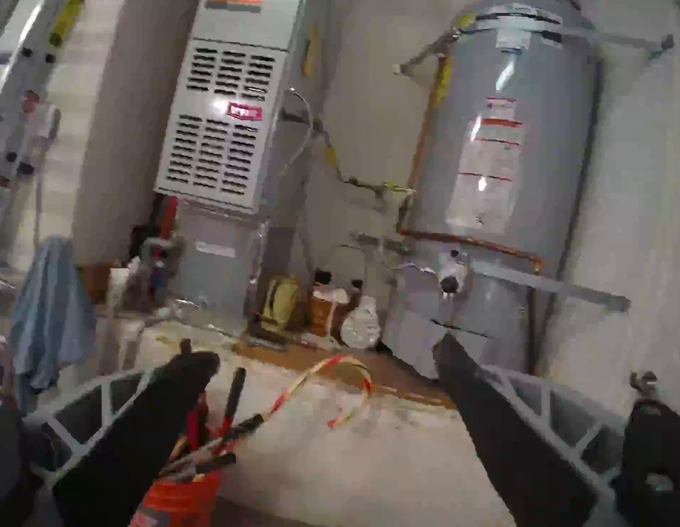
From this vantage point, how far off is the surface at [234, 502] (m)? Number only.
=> 1.167
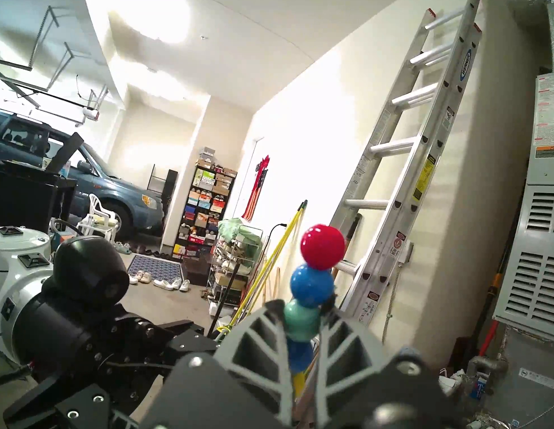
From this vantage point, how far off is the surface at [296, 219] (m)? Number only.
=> 2.403
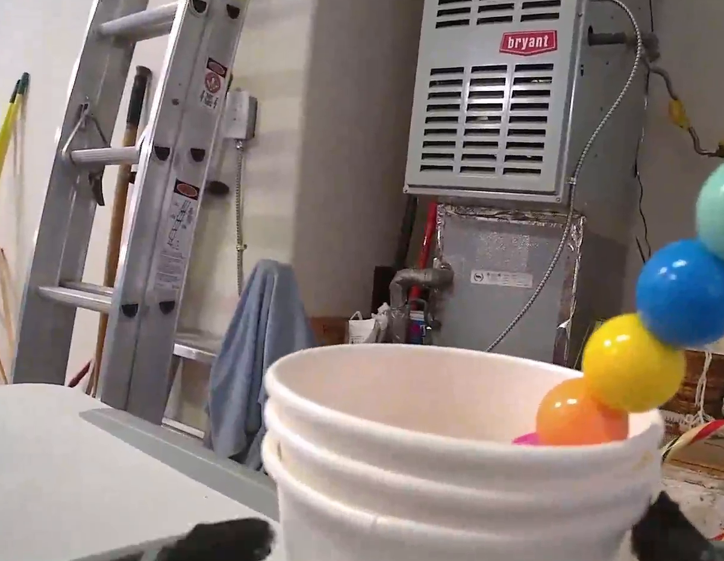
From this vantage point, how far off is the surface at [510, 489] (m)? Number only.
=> 0.078
